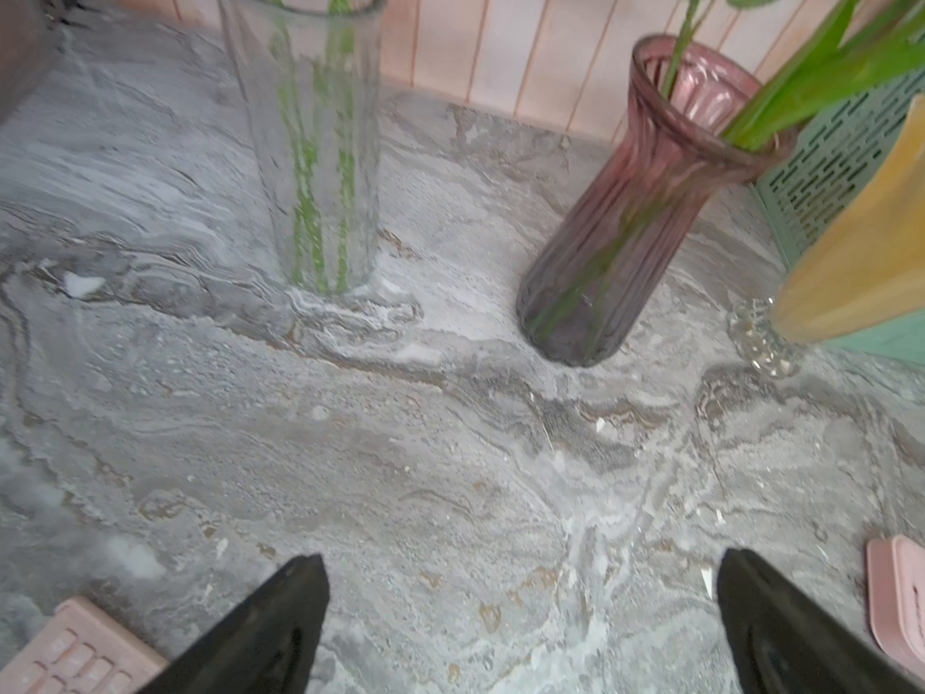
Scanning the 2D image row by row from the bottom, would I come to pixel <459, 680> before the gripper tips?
yes
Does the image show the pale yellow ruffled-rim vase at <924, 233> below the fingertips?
no
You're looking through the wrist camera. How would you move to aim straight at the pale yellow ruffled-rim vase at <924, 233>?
right 27.8cm, up 1.4cm
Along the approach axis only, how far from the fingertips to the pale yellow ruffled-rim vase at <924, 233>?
22.2cm
